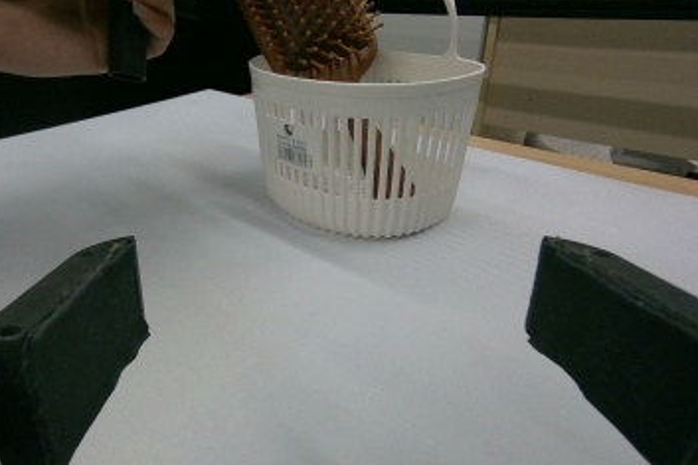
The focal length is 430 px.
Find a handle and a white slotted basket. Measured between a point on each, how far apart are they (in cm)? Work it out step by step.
Handle: at (125, 30), depth: about 27.2 cm
White slotted basket: at (364, 141), depth: about 25.0 cm
Gap across the image: about 16.7 cm
Depth gap = 27.2 - 25.0 = 2.2 cm
Total distance = sqrt(gap across the image^2 + depth gap^2) = sqrt(16.7^2 + 2.2^2) = 16.8 cm
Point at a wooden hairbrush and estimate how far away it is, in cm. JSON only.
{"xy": [313, 24], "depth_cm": 28.7}
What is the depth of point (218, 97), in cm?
63.9
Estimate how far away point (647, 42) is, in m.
1.07
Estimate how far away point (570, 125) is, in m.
1.28
